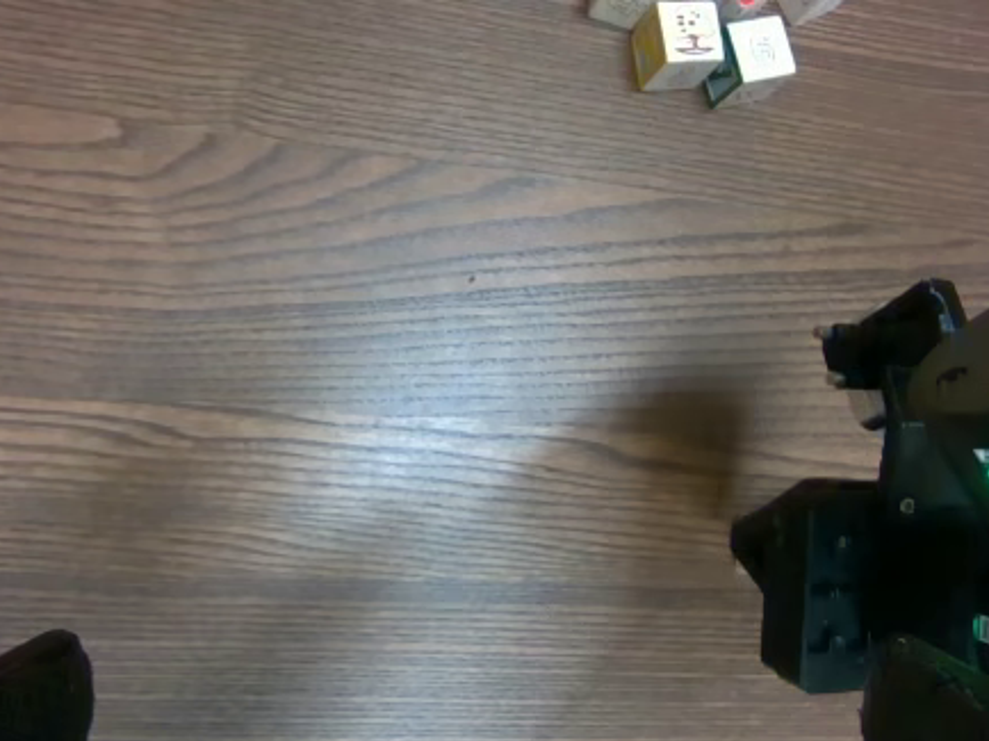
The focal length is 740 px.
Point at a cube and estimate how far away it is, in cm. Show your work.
Pixel: (661, 69)
Edge pixels: (634, 46), (723, 46)
Size in pixels = 723 - 634 = 89 px
Real size ≈ 4.1 cm
Distance from the camera = focal length * real size / size in pixels = 740 * 4.1 / 89 = 34.1 cm
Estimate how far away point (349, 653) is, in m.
0.321
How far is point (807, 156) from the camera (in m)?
0.388
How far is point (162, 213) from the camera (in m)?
0.317
